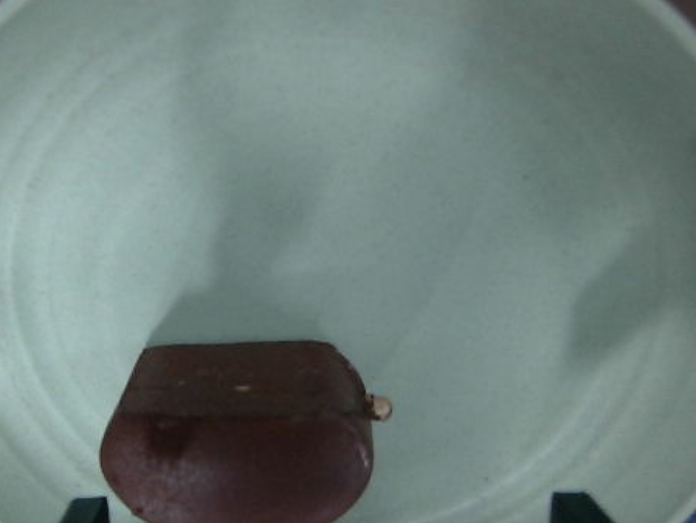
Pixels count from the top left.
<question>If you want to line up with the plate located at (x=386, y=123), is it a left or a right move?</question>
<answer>To center on the plate located at (x=386, y=123), the arm must translate right.</answer>
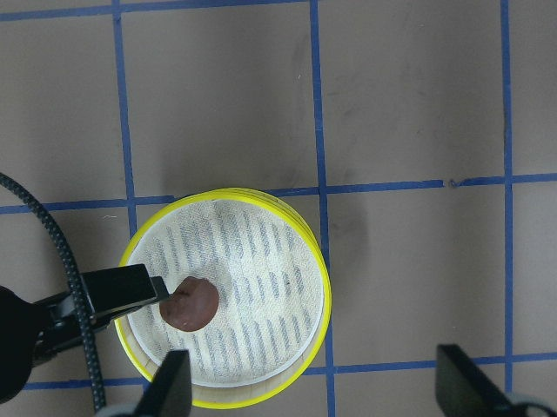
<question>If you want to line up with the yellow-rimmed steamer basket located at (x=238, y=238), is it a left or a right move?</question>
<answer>To center on the yellow-rimmed steamer basket located at (x=238, y=238), the arm must translate left.</answer>
